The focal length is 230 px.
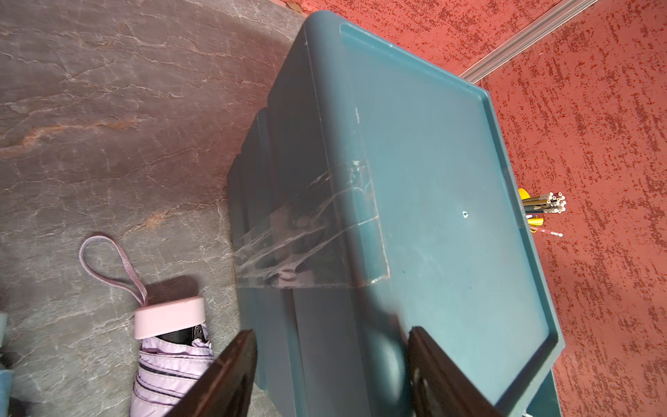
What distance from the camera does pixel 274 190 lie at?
0.520 feet

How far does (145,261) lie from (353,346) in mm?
237

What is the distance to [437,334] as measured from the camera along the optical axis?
109 millimetres

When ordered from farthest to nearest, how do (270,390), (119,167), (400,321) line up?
(119,167)
(270,390)
(400,321)

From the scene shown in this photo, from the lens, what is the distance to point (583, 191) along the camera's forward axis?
1.756 feet

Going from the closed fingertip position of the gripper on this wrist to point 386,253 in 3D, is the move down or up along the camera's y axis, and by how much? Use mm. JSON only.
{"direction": "up", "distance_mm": 32}

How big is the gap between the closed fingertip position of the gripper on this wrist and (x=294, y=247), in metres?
0.054

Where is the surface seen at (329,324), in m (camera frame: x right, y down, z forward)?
(-0.001, 0.051, 0.108)

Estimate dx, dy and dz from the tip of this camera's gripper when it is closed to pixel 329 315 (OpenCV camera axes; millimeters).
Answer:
(-1, -4, 13)

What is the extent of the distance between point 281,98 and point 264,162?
1.75 inches

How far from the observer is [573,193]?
54.9 cm

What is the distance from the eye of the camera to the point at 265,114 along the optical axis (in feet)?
0.551

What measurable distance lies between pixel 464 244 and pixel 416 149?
0.202 feet

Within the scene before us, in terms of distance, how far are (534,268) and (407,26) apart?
56.1cm

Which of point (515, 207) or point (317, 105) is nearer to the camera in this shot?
point (317, 105)

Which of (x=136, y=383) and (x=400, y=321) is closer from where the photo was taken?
(x=400, y=321)

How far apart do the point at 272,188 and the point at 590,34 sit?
80.1 cm

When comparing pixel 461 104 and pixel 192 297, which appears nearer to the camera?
pixel 461 104

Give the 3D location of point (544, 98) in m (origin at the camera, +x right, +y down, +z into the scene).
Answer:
(0.540, -0.255, 0.589)

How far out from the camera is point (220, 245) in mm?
272

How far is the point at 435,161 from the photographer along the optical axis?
143 mm

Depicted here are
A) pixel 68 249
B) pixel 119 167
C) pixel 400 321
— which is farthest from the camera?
pixel 119 167

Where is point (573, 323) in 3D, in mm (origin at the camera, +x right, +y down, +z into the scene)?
(573, 258, 552)

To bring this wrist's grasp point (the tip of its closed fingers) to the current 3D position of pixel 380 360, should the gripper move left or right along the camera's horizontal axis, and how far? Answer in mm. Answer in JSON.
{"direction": "right", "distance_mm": 18}

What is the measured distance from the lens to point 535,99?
60.3 cm

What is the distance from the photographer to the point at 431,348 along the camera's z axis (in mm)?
79

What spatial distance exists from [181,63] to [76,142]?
5.64 inches
